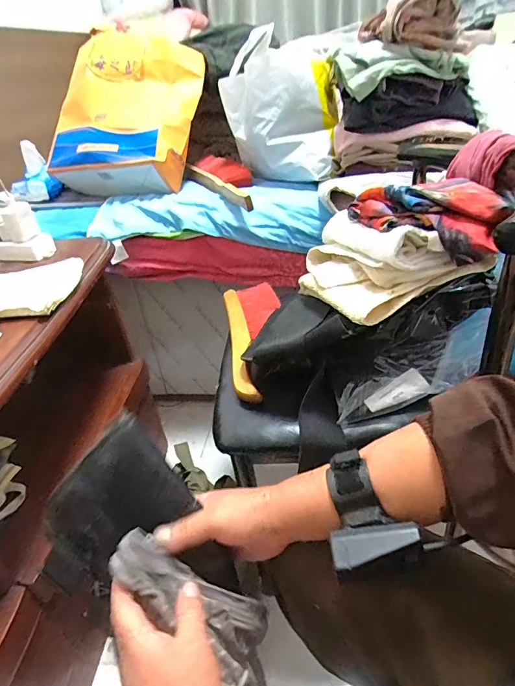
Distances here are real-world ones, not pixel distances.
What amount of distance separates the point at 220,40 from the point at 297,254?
672 millimetres

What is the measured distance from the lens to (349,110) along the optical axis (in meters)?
0.815

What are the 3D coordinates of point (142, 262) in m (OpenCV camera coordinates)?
(-0.248, -0.174, 0.901)

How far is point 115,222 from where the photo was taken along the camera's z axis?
2.963 feet

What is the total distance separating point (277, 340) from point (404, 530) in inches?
10.89

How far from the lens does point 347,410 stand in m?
0.527

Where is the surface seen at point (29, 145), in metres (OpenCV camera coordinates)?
(-0.545, -0.473, 1.002)

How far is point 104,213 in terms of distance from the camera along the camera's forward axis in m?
0.935

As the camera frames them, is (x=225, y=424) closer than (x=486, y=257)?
No

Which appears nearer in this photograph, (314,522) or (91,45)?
(314,522)

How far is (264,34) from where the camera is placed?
2.540 feet

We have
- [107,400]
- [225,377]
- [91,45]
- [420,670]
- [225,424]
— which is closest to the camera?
[420,670]

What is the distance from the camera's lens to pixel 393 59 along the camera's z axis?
29.16 inches

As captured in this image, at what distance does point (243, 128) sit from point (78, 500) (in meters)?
0.803

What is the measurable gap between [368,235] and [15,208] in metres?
0.564

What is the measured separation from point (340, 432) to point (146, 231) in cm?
59.5

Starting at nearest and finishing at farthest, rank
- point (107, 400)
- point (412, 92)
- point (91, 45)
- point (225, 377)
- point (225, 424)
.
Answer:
point (225, 424) → point (225, 377) → point (412, 92) → point (107, 400) → point (91, 45)

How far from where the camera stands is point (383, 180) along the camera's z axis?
79.9cm

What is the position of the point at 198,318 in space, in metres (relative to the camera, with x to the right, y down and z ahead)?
(-0.148, -0.063, 1.060)

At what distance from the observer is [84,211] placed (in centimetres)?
97.3

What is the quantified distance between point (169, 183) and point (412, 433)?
81.9 centimetres

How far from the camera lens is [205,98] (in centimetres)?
104.5

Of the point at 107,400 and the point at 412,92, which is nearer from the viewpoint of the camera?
the point at 412,92
